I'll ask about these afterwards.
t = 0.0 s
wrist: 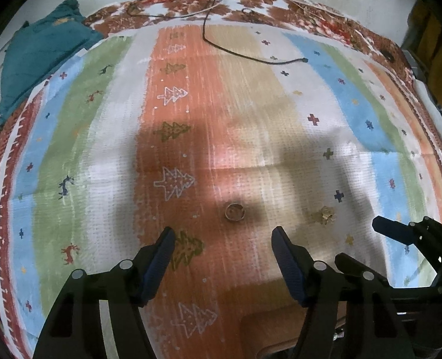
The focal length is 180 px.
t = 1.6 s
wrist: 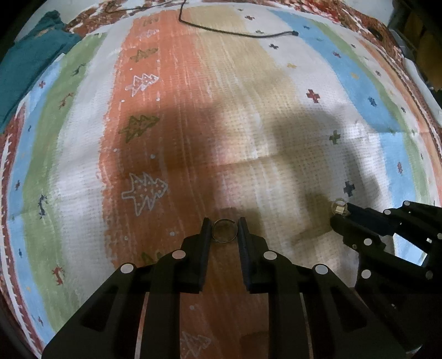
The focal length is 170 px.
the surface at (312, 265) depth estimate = 4.8 inches
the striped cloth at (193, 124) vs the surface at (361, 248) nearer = the surface at (361, 248)
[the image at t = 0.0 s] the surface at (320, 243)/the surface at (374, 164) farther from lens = the surface at (374, 164)
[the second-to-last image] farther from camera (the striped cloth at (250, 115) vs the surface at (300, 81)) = the surface at (300, 81)
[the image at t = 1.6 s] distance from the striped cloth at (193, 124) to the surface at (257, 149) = 2.4 inches
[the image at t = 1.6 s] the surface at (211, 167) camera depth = 5.4 inches
